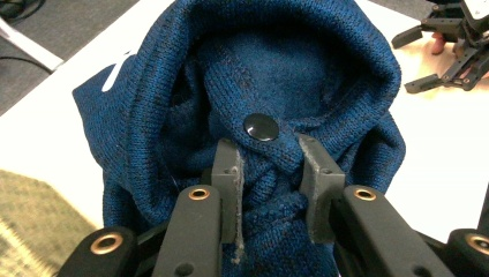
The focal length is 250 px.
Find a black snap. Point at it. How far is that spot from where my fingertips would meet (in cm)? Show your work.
Where the fingertips would meet: pixel (265, 155), depth ≈ 11.4 cm
Black snap: pixel (261, 126), depth ≈ 9.1 cm
Ahead = object depth - fingertip depth = 9.1 - 11.4 = -2.3 cm
Right of the fingertips ≈ -0.4 cm
Down from the fingertips ≈ -1.2 cm
Total distance = √(ahead² + right² + down²) = √((-2.3)² + (-0.4)² + (-1.2)²) = 2.6 cm
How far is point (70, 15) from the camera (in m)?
1.396
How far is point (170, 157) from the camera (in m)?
0.101
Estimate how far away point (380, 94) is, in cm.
9.4
